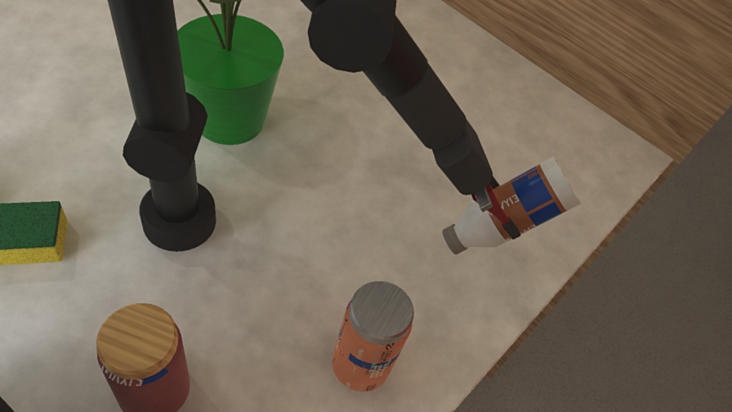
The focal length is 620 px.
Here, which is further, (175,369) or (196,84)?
(196,84)

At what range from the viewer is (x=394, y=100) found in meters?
0.505

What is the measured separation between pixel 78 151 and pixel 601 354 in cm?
146.5

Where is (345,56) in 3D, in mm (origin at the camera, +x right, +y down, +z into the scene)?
(-15, -111, 459)

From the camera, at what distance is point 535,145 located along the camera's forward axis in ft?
2.870

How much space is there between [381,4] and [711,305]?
1818 mm

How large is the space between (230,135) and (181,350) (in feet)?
1.064

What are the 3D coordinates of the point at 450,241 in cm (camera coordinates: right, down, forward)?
(8.8, 3.7, 63.9)

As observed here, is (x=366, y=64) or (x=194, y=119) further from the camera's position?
(x=194, y=119)

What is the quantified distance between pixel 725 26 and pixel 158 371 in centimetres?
75.1

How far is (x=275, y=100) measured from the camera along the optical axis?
0.846 metres

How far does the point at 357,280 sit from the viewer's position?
0.700m

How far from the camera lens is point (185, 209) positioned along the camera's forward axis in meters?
0.654

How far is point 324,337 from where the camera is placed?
65.4 cm

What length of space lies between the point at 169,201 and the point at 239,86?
0.499 ft

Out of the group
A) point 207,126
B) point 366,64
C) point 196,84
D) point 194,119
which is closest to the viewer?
point 366,64

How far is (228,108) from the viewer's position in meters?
0.716

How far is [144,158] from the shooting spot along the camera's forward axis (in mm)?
567

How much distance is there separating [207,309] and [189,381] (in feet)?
0.270

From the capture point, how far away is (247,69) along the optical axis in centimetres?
70.6

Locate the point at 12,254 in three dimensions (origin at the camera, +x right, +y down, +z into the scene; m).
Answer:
(-0.361, 0.050, 0.630)

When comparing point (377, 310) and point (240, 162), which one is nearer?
point (377, 310)

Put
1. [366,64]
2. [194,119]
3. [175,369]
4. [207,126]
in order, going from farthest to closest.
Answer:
[207,126] > [194,119] > [175,369] > [366,64]
